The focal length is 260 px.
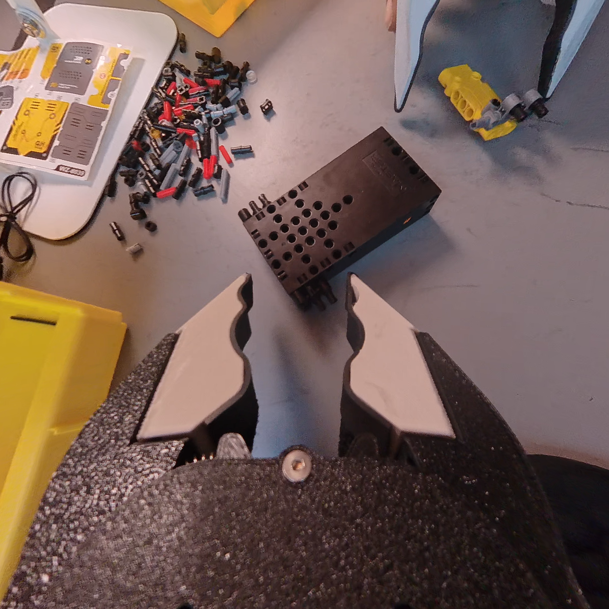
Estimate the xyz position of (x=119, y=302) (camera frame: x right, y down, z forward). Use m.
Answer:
(-0.139, -0.002, 0.192)

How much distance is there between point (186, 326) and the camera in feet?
0.316

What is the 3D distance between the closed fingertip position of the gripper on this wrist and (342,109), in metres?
0.140

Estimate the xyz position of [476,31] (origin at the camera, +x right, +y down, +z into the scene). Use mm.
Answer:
(124, -197, 184)

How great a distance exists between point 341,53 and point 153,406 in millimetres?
269

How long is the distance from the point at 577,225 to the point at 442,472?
7.27 inches

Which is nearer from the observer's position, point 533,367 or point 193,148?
point 533,367

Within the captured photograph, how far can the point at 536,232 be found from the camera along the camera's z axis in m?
0.155

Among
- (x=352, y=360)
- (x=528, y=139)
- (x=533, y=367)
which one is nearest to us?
(x=352, y=360)

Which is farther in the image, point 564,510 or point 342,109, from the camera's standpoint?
point 342,109

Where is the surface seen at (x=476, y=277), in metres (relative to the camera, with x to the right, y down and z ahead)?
(0.105, -0.017, 0.156)

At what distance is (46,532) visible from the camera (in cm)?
4.6

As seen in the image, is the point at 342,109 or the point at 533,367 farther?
the point at 342,109

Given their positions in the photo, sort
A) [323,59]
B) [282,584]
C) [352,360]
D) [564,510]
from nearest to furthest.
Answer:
1. [282,584]
2. [352,360]
3. [564,510]
4. [323,59]

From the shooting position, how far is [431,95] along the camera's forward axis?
0.182 metres

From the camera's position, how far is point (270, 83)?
0.206 metres

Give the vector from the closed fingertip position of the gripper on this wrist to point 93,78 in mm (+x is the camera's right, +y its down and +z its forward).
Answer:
(-183, -182, 69)

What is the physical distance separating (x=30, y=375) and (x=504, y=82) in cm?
39.4

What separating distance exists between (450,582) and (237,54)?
320 mm

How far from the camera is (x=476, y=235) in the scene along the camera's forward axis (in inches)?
6.31

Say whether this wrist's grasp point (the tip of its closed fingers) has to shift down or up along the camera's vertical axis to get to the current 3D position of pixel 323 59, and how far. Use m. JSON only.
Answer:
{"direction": "up", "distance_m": 0.179}

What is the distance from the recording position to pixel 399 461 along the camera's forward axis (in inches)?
2.60

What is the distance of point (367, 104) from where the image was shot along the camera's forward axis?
189 millimetres

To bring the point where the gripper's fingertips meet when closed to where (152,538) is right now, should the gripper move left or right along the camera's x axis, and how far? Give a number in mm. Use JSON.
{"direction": "left", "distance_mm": 25}

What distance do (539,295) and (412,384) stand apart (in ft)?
0.434

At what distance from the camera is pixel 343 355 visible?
161 millimetres

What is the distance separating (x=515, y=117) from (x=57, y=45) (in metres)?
0.382
